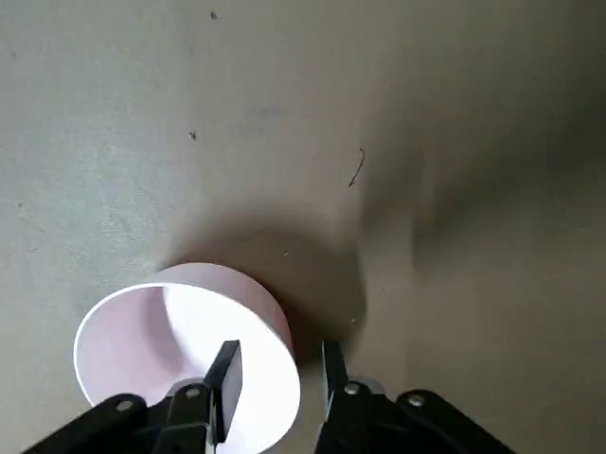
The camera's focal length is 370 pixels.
How far is the surface at (x=552, y=80) from where the picture was taken?
16.7 cm
depth check: the surface at (x=474, y=355) vs the surface at (x=155, y=96), which is farther
the surface at (x=474, y=355)
How far back from the lens is the surface at (x=552, y=439)?
24.2 cm
Find the distance between the surface at (x=593, y=226) and the camera.
18.9 cm
Depth of the surface at (x=401, y=228) from the viewer?
19.8 cm
